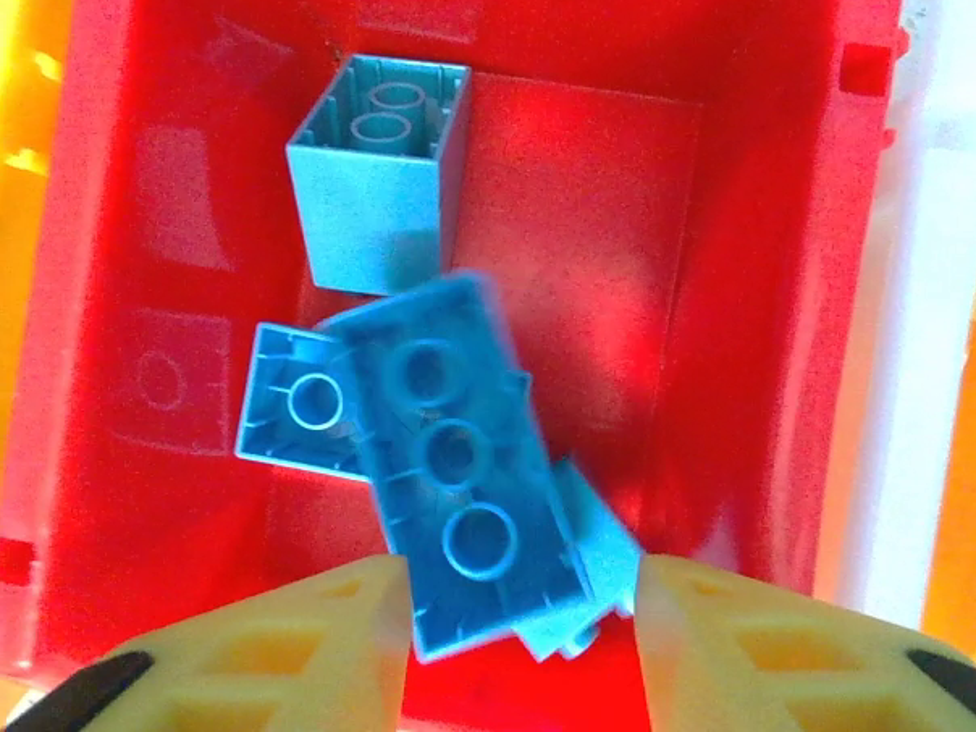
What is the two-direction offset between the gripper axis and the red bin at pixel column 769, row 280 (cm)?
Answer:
4.0 centimetres to the right; 3.8 centimetres up.
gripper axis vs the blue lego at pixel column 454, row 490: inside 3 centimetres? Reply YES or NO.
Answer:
YES.
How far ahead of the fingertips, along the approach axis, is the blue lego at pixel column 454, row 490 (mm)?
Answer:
Approximately 30 millimetres.
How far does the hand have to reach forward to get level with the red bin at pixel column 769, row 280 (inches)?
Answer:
Approximately 1.1 inches.
